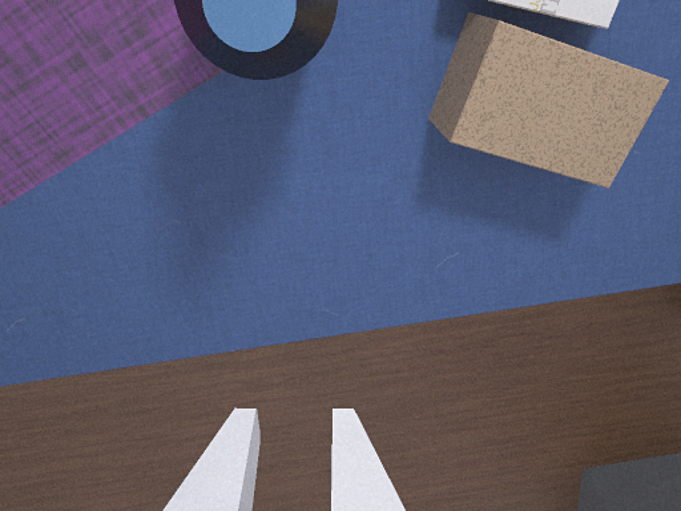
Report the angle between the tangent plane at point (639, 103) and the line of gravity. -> Approx. 90°.
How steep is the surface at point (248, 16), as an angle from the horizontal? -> Approx. 0°.
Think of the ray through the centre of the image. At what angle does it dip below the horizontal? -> Approx. 61°.
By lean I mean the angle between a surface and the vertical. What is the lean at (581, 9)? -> Approx. 90°.
